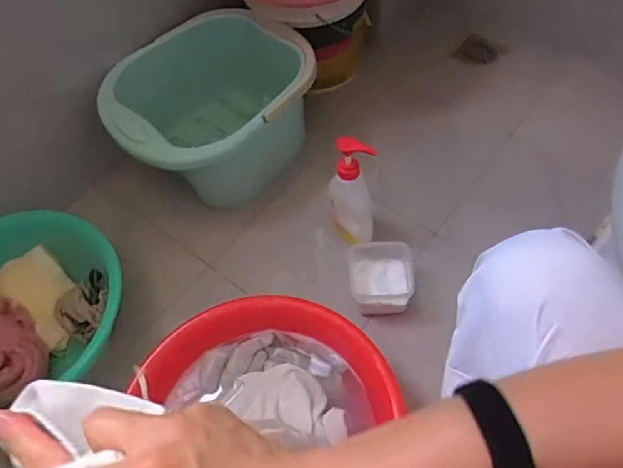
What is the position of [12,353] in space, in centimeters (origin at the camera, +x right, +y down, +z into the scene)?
(-46.5, 18.7, 78.4)

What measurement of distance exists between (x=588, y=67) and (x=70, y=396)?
44.77 inches

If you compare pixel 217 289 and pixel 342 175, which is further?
pixel 217 289

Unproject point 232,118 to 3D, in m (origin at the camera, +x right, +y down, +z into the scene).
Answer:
(-0.178, -0.260, 1.115)

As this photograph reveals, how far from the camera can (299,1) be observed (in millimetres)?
930

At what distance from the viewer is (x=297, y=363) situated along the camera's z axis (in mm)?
739

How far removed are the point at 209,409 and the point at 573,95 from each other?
1.079 metres

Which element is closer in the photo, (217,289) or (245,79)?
(217,289)

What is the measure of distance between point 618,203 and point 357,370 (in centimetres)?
40.7

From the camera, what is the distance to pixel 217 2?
36.73 inches

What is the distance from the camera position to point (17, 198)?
0.842 m

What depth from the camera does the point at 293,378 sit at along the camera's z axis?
28.43 inches

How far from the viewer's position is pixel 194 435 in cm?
27.1

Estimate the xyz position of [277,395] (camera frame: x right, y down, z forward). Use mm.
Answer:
(-49, 231, 704)

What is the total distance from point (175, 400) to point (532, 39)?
42.85 inches

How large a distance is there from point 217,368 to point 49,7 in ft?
1.977

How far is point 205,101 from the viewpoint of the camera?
105.9 centimetres

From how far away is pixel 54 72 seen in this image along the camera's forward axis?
31.65 inches

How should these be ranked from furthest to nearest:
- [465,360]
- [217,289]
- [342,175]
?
[217,289] > [342,175] > [465,360]

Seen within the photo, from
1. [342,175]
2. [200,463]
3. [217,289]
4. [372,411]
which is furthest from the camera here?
[217,289]

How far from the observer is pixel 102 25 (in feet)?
2.744

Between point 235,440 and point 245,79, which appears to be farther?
point 245,79

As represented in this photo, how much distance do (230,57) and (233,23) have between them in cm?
7.0
